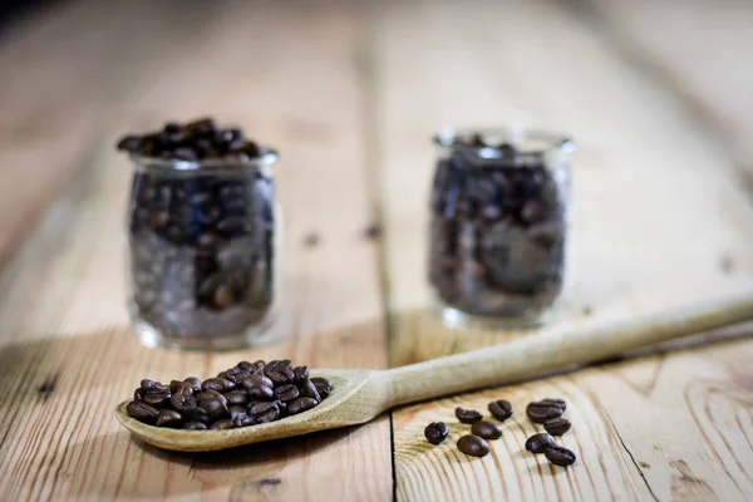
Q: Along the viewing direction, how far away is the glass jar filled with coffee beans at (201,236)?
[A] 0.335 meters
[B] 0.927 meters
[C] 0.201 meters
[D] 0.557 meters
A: D
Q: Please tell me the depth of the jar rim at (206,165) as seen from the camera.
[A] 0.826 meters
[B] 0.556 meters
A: B
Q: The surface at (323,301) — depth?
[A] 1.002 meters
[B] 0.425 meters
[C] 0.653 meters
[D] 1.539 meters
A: C
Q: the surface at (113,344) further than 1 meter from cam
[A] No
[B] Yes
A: A
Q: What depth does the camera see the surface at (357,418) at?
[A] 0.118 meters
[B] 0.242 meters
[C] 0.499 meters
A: C
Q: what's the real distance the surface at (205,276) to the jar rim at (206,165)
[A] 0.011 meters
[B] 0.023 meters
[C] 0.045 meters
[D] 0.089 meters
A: C
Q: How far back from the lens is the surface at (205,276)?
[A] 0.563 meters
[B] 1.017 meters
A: A
